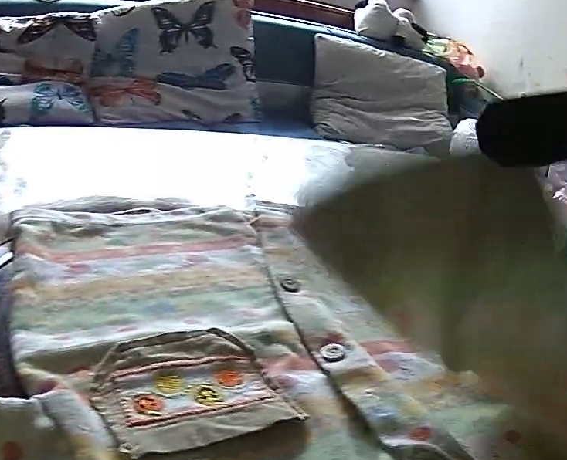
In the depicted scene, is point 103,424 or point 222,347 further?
point 222,347

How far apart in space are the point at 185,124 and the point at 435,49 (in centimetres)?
129.0

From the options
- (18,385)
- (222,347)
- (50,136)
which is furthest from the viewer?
(50,136)

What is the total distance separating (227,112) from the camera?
1920 millimetres

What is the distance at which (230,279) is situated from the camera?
34.8cm

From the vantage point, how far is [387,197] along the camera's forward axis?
0.160m

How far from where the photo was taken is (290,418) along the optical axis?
23.8 centimetres

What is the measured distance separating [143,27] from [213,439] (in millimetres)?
1791

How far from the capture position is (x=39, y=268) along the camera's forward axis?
304 mm

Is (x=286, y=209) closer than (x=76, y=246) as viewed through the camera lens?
No

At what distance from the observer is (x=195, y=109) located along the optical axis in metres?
1.854

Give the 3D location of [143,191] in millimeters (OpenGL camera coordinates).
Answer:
(-107, 32, -438)

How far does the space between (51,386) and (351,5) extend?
2956mm

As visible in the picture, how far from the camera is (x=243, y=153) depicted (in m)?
0.574

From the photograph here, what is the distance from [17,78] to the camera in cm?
161.8

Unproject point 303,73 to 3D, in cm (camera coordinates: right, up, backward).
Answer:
(7.9, 60.3, -214.7)

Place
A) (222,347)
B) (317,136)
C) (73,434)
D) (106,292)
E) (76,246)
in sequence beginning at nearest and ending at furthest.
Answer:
(73,434), (222,347), (106,292), (76,246), (317,136)

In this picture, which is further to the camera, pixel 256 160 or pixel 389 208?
pixel 256 160

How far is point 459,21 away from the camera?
8.813 ft

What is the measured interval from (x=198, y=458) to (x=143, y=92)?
1.705 metres

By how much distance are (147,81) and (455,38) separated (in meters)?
1.651

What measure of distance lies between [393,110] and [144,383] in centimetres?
205.7

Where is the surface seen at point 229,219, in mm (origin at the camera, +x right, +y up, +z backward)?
(-38, 8, -412)
